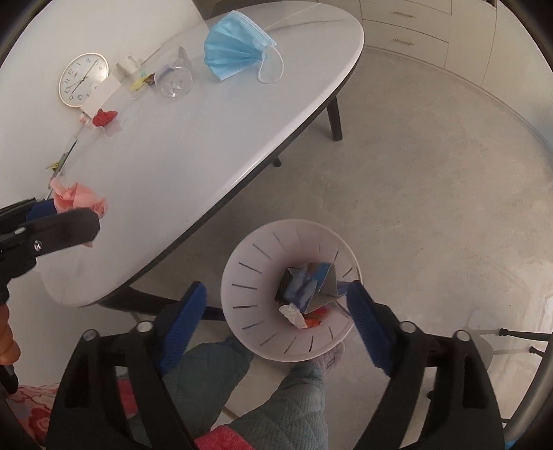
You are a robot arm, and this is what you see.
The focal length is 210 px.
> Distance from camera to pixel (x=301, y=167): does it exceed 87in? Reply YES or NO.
NO.
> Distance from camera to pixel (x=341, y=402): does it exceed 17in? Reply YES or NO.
YES.
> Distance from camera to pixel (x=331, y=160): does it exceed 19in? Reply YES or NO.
YES.
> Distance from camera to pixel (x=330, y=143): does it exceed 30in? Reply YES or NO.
YES.
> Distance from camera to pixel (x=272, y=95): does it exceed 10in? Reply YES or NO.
NO.
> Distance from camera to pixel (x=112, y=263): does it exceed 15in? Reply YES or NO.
NO.
